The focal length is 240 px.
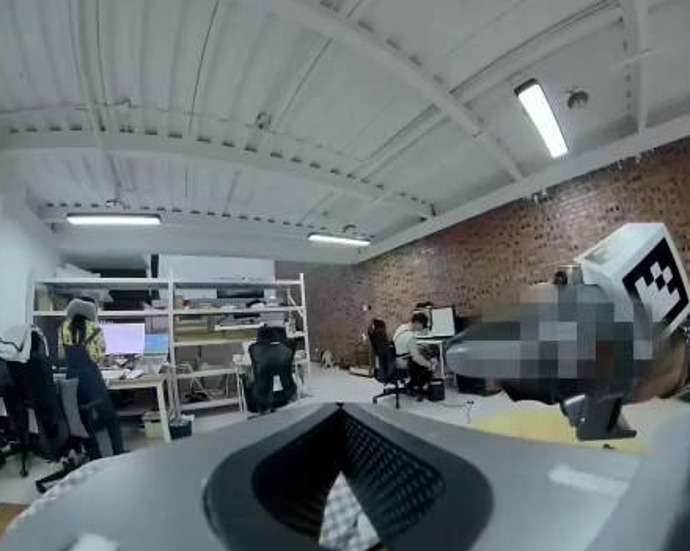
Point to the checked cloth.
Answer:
(341, 512)

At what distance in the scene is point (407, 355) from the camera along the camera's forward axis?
287.2cm

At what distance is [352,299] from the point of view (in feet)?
15.563

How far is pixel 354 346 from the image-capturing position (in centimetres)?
441.3

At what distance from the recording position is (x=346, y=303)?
15.864ft

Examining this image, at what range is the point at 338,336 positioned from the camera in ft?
15.665
